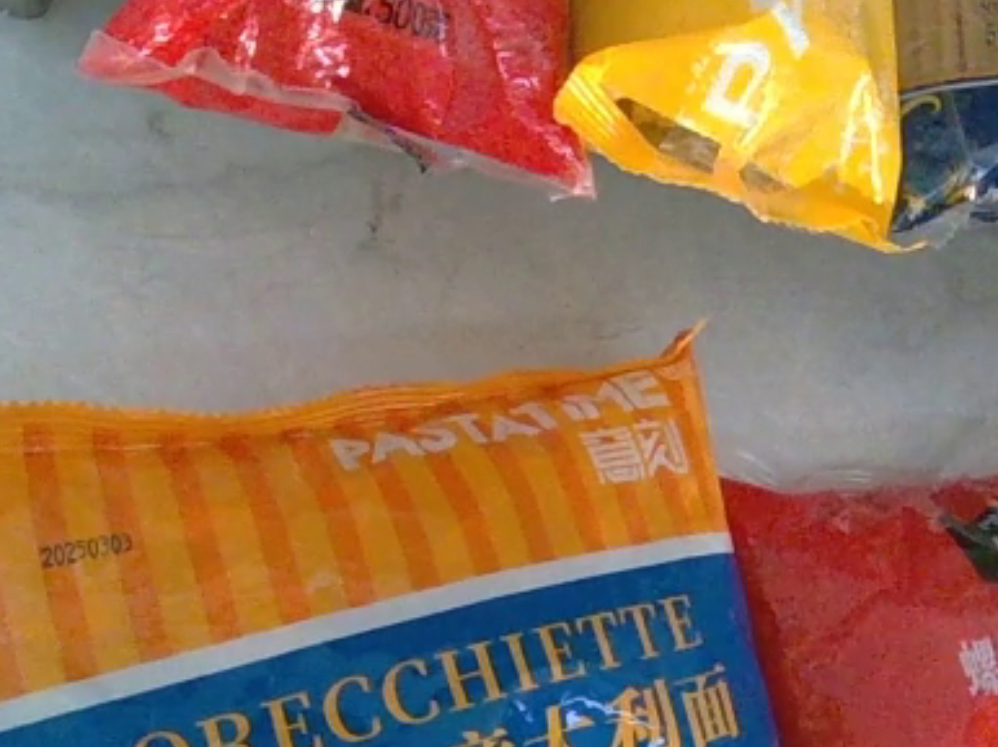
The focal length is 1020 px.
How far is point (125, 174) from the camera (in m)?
0.242
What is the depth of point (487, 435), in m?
0.217
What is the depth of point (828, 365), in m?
0.307
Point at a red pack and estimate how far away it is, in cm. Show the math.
Position in the image: (404, 27)
Opposite edges: (86, 49), (567, 49)
Apparent span = 567 - 86 = 481 px
Physical span ≈ 8.2 cm
Depth = focal length · physical span / apparent span = 1020 · 8.2 / 481 = 17.4 cm
